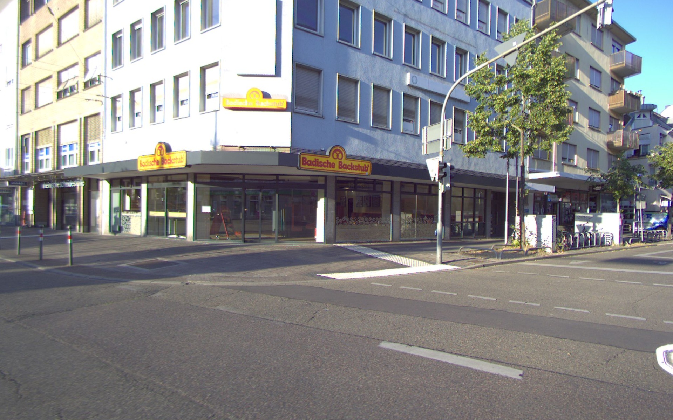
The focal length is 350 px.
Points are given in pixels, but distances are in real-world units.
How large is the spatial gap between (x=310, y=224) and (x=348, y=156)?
434 centimetres

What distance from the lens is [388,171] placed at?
13.4m

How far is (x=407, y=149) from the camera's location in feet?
53.5

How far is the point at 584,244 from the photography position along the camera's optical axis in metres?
15.2

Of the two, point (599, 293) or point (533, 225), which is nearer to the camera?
point (599, 293)

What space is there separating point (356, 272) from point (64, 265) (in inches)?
304

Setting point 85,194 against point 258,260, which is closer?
point 258,260

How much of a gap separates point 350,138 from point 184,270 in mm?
8460

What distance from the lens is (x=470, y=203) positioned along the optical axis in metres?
20.4

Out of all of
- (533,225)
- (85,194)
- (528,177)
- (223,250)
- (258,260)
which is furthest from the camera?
(528,177)

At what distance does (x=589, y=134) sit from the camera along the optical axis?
27284mm

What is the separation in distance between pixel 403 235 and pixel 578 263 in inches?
285

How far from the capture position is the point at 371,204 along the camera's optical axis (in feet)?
72.7

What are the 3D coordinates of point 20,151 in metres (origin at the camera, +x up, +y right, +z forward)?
(4.28, -22.98, 24.90)

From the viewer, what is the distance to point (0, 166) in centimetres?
2715

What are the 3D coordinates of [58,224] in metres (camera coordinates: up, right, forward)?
(-0.72, -17.49, 21.51)

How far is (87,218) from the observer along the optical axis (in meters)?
19.5

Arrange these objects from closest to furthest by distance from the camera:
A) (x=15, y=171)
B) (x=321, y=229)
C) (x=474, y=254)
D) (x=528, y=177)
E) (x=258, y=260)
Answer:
(x=258, y=260), (x=474, y=254), (x=321, y=229), (x=528, y=177), (x=15, y=171)

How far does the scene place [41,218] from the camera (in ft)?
78.0

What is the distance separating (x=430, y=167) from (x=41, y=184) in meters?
26.5

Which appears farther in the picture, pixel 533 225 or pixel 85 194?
pixel 85 194

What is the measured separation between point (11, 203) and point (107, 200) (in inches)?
574

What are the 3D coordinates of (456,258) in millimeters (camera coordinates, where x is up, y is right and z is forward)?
(-1432, 3812, 11165)
